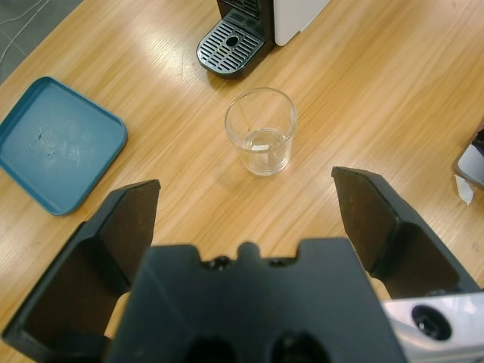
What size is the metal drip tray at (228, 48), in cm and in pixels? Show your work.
Actual span ≈ 7.8 cm
Opposite edges: (210, 70), (242, 29)
Span in the image = √((242 - 210)² + (70 - 29)²) = 52 px
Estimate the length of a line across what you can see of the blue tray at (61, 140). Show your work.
Actual span ≈ 17.2 cm
Opposite edges: (22, 187), (89, 100)
Span in the image = √((89 - 22)² + (187 - 100)²) = 110 px
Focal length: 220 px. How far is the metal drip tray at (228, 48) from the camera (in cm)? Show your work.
Depth = focal length · actual span / span in the image = 220 · 7.8 / 52 = 33.0 cm
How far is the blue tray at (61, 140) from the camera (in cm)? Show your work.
Depth = focal length · actual span / span in the image = 220 · 17.2 / 110 = 34.4 cm
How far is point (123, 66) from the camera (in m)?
0.375
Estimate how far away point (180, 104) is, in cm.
34.0
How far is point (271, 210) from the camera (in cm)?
28.4
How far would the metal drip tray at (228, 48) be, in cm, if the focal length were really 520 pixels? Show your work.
Depth = focal length · actual span / span in the image = 520 · 7.8 / 52 = 78.0 cm
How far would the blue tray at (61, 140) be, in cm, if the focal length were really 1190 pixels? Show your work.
Depth = focal length · actual span / span in the image = 1190 · 17.2 / 110 = 186.1 cm
